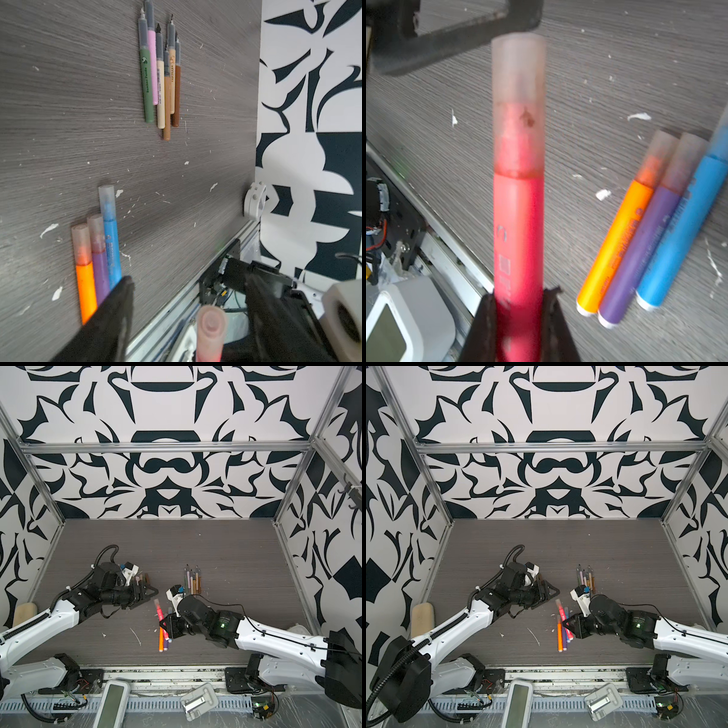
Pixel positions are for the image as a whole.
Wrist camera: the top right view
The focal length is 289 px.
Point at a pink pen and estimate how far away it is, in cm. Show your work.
Position in the image: (519, 222)
Edge pixels: (493, 215), (544, 215)
Size in pixels = 544 − 493 = 51 px
True size ≈ 1.4 cm
Depth = focal length × true size / size in pixels = 289 × 1.4 / 51 = 7.9 cm
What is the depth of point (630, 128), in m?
0.216
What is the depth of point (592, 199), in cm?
22.7
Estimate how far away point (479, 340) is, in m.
0.071
